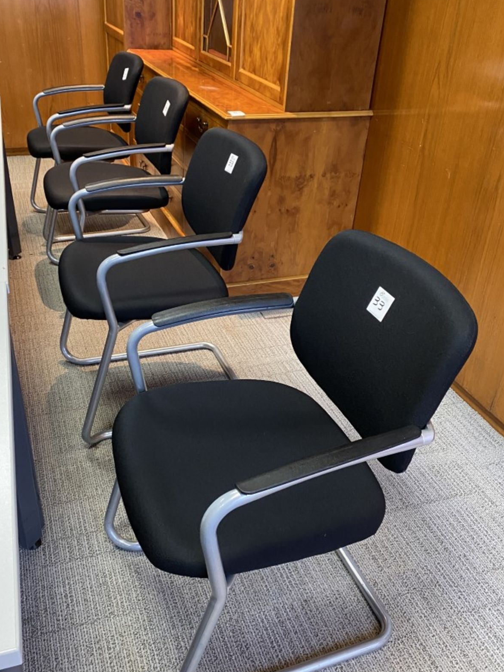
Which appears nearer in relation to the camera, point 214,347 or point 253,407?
point 253,407

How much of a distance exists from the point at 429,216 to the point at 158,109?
116 cm

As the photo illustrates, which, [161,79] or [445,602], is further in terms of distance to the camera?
[161,79]

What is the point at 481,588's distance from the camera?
153 cm

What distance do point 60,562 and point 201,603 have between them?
14.6 inches

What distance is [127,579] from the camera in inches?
57.8

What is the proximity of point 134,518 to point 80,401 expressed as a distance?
41.7 inches

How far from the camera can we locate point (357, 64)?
7.97 feet

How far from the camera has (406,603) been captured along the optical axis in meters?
1.48

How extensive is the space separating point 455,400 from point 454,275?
17.7 inches

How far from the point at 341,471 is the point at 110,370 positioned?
1238mm

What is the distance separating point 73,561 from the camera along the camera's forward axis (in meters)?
1.50

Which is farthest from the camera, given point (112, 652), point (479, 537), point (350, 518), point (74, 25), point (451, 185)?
point (74, 25)

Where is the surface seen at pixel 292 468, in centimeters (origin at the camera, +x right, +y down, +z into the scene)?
(6, 20, 92)

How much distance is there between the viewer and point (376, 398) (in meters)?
1.13

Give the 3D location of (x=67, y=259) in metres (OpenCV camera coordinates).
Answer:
(-0.56, -0.23, 1.88)

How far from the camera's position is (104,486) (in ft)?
5.66

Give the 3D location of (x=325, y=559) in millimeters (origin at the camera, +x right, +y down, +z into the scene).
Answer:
(190, 577, 1576)

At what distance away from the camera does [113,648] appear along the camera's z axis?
1318mm

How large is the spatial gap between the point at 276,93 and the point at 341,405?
1651 millimetres

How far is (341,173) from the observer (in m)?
2.60

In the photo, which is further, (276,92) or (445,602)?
(276,92)

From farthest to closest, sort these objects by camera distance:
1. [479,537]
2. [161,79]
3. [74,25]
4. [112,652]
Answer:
[74,25]
[161,79]
[479,537]
[112,652]
